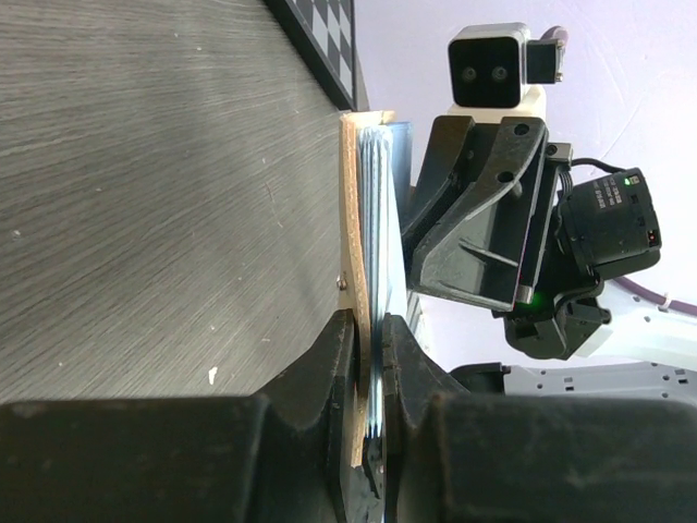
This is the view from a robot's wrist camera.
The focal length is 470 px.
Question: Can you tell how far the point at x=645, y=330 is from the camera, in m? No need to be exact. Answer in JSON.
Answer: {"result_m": 0.36}

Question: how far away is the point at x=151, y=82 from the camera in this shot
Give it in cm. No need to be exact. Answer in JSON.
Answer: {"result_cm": 26}

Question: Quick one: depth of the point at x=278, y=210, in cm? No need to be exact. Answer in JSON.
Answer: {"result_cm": 38}

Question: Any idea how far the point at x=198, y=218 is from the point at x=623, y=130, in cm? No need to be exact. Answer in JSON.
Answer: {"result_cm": 62}

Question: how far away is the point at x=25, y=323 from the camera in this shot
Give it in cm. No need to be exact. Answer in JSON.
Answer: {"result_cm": 18}

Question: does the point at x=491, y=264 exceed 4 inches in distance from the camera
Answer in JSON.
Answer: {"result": true}

